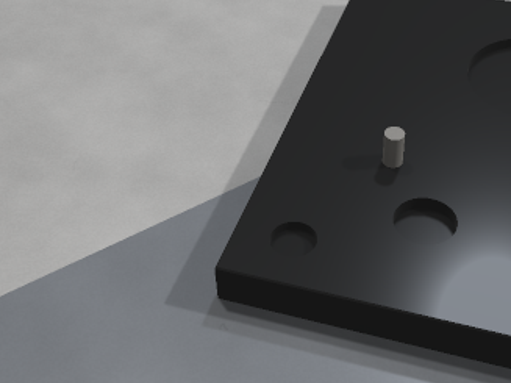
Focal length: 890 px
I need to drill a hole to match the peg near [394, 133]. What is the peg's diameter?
6 mm

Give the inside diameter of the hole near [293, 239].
14 mm

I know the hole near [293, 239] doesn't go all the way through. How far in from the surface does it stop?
3 mm

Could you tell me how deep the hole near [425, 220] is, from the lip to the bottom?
5 mm

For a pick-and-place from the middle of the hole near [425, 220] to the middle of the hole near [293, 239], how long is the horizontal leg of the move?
39 mm

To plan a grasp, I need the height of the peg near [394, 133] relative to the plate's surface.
11 mm

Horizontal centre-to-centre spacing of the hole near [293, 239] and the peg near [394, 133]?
45 mm

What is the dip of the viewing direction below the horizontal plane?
45°

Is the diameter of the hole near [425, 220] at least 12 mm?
yes

